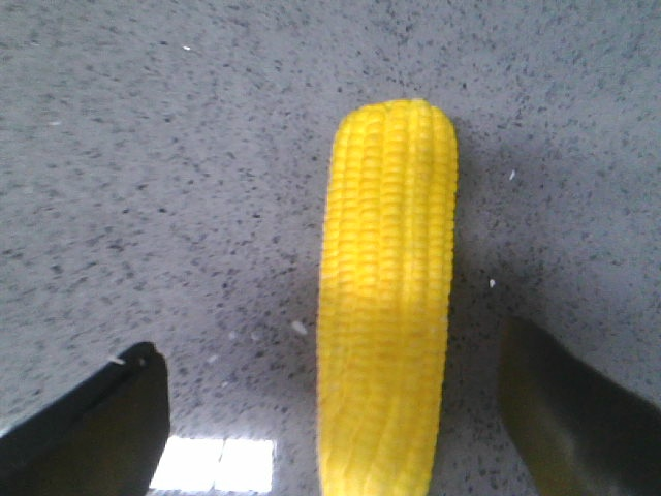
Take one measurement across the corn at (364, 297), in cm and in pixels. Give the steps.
Actual size ≈ 4.7 cm
Opposite edges: (320, 295), (447, 301)
Apparent size = sqrt((447 - 320)^2 + (301 - 295)^2) = 127 px
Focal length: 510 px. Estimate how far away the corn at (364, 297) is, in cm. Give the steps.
Depth = focal length * actual size / apparent size = 510 * 4.7 / 127 = 18.9 cm
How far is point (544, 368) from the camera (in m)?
0.096
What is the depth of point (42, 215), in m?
0.226
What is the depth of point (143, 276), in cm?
22.3
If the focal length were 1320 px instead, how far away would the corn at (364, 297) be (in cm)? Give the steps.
Depth = focal length * actual size / apparent size = 1320 * 4.7 / 127 = 48.9 cm
